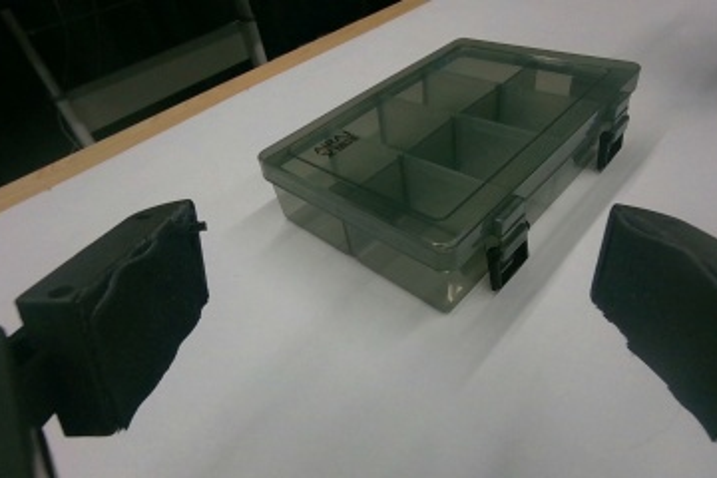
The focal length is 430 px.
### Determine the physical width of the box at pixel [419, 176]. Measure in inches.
About 8.3 in.

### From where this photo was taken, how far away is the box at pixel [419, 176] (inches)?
8.7 in, roughly.

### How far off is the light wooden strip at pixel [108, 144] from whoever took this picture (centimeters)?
The light wooden strip at pixel [108, 144] sits about 44.1 cm away.

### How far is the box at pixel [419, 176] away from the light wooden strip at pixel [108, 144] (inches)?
Around 14.6 in.

